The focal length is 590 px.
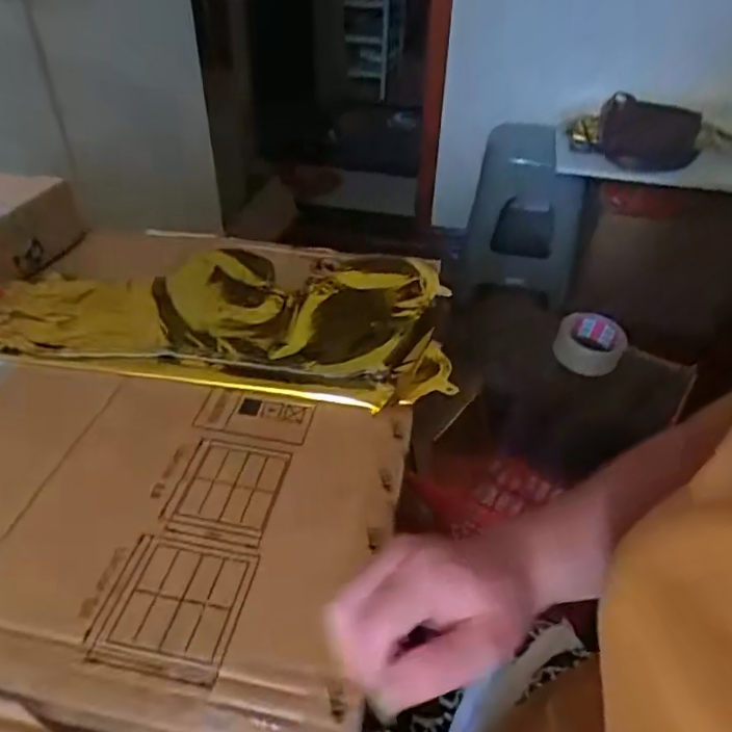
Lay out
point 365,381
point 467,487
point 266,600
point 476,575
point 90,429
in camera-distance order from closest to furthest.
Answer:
point 476,575 → point 266,600 → point 90,429 → point 365,381 → point 467,487

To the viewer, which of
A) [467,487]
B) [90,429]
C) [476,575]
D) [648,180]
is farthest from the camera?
[648,180]

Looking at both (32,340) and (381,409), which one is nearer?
(381,409)

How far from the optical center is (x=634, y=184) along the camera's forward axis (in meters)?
2.019

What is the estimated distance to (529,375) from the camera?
99.5 centimetres

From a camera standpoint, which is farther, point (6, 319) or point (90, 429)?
point (6, 319)

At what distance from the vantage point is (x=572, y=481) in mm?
978

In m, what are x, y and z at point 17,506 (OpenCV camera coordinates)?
(-0.236, 0.095, 0.400)

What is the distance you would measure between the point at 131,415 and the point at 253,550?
0.535 feet

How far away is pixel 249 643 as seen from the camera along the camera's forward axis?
338 mm

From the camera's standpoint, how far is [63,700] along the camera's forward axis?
312 mm

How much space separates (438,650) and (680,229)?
6.759 feet

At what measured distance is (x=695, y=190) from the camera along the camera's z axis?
1955mm

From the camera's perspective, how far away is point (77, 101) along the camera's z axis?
1009 millimetres

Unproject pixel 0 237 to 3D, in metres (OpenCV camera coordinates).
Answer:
(-0.374, -0.131, 0.605)

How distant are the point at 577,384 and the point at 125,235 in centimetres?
73.1

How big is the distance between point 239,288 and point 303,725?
423mm

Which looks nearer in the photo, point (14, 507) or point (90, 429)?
point (14, 507)

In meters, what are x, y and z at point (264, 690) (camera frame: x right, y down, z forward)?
(-0.055, 0.176, 0.320)

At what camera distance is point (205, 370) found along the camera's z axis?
514 millimetres

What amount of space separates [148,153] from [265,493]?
81.9 centimetres

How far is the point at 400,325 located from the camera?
1.961 ft

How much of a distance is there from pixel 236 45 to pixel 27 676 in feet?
1.441
